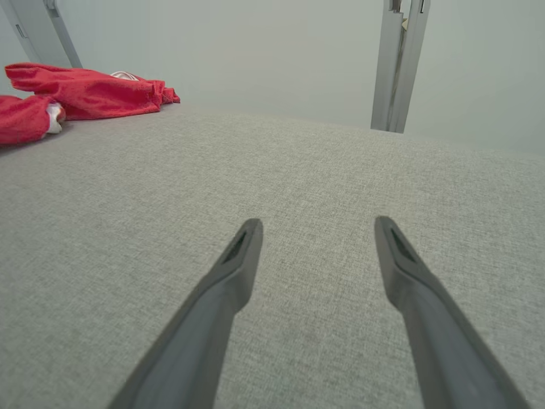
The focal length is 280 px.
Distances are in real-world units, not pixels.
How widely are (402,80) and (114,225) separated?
0.556 metres

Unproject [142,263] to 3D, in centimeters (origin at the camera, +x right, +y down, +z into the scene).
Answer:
(-7.8, 3.6, 18.0)

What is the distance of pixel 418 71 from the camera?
1.665 ft

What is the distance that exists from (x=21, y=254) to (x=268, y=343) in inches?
7.15

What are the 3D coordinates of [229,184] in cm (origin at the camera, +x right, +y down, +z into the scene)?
(-3.4, -1.6, 23.6)

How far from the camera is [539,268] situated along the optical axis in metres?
0.142

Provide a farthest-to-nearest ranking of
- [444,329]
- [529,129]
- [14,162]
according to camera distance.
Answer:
[529,129], [14,162], [444,329]

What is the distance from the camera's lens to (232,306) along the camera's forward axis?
8.3cm

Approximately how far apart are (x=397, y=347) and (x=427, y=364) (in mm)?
71

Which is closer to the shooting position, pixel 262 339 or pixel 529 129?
pixel 262 339

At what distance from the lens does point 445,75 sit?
0.487 m

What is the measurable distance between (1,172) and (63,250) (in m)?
0.183

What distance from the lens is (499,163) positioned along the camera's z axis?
0.784 feet

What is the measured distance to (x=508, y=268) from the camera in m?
0.144

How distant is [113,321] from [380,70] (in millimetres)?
592

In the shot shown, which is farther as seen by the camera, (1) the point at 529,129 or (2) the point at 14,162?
(1) the point at 529,129

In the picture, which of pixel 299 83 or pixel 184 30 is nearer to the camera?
pixel 299 83

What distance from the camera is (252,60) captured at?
66.9 centimetres

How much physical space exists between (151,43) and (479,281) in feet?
3.016

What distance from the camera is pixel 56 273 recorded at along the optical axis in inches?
7.25

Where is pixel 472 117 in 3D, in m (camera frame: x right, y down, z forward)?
(0.389, -0.171, 0.500)

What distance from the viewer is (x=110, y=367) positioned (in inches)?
5.37

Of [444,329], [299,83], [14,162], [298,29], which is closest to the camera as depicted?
[444,329]
